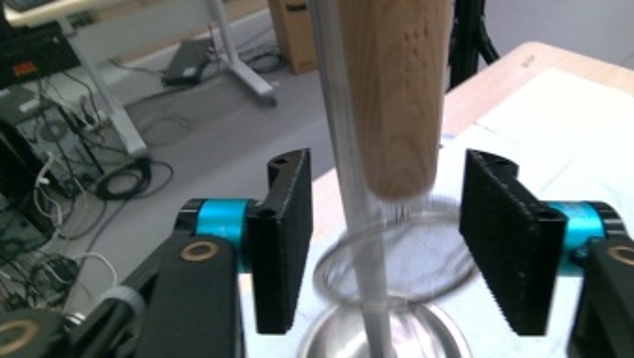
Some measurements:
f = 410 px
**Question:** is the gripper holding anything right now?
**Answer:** it doesn't look like it, the black jaws are open with a gap between them.

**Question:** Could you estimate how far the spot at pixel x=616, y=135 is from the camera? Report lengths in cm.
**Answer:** 48.6cm

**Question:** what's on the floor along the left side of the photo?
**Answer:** a tangle of cables

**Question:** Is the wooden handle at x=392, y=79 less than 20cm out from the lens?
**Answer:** yep

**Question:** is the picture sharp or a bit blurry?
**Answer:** a bit blurry

